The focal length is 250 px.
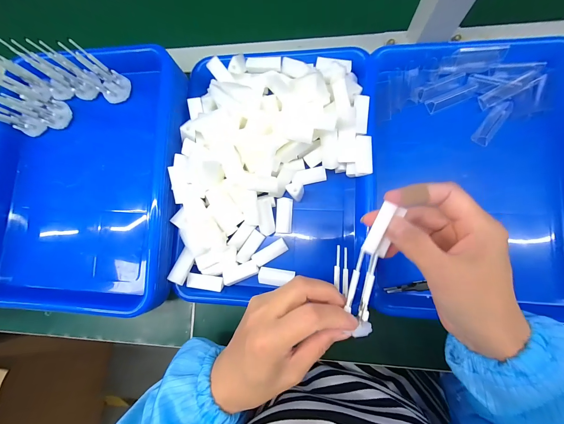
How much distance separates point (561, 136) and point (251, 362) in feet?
1.35

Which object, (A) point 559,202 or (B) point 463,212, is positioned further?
(A) point 559,202

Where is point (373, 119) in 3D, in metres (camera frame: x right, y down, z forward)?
(0.112, -0.113, 0.303)

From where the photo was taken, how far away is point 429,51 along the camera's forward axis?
30.9 centimetres

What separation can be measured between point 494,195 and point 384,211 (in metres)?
0.20

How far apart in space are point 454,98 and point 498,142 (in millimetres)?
76

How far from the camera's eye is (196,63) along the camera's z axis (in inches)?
13.69

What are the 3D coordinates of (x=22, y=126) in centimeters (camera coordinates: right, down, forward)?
(-34.8, -11.4, 33.2)

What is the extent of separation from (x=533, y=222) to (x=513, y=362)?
0.20 metres

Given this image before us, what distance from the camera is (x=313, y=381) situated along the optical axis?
277mm

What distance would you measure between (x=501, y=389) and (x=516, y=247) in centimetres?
19.1

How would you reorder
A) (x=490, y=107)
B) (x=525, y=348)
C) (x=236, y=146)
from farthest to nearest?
(x=490, y=107)
(x=236, y=146)
(x=525, y=348)

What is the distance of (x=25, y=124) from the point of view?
0.33 meters

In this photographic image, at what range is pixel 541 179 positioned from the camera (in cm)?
29.3

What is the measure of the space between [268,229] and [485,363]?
0.23 m

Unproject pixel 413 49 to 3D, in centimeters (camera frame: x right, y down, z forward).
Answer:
(16.4, -20.2, 30.9)

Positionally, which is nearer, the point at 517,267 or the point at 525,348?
the point at 525,348

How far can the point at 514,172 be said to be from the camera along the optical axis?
0.30 metres

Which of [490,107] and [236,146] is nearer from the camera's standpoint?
[236,146]

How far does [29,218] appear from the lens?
0.36m

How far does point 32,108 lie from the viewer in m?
0.31

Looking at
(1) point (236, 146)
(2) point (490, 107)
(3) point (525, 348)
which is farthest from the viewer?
(2) point (490, 107)

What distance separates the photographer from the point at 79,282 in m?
0.45
